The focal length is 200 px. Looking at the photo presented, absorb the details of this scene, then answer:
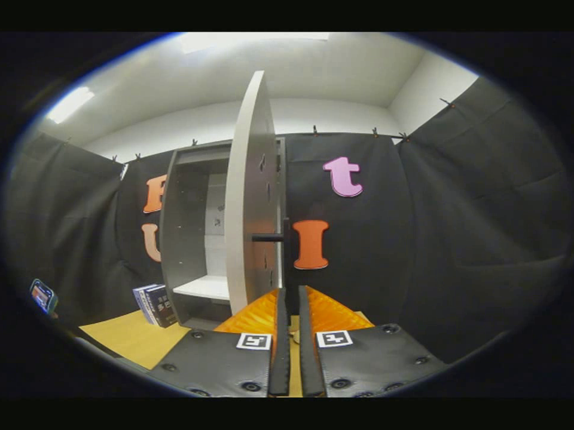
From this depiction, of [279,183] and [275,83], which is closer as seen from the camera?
[279,183]

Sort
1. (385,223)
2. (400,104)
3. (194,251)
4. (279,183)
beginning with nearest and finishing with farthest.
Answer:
(279,183)
(194,251)
(385,223)
(400,104)

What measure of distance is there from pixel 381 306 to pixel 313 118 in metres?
2.160

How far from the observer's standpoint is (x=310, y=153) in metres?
1.065

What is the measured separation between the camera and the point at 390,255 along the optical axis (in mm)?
914

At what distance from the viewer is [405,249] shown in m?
0.900

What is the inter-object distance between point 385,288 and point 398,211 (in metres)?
0.486

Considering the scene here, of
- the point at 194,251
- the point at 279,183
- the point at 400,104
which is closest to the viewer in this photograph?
the point at 279,183

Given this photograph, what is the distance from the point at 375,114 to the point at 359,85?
0.515 m

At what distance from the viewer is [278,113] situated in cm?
198.9

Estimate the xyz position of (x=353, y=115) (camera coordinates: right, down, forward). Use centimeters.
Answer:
(79.4, -139.8, 199.6)

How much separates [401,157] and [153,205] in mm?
1627

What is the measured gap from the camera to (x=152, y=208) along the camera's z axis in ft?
3.454

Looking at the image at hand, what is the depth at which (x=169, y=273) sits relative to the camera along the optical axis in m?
0.550

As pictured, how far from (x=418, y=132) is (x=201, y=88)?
227.6 cm

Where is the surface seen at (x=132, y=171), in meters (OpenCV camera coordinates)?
(-1.242, -0.418, 1.175)

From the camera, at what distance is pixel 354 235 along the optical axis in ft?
3.162

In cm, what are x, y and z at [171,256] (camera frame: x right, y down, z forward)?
(-39.9, 16.0, 58.0)

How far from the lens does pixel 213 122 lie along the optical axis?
6.300ft

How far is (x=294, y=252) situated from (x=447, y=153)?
1.008 m

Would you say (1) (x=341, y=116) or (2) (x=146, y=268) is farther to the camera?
(1) (x=341, y=116)

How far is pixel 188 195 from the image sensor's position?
0.697 metres
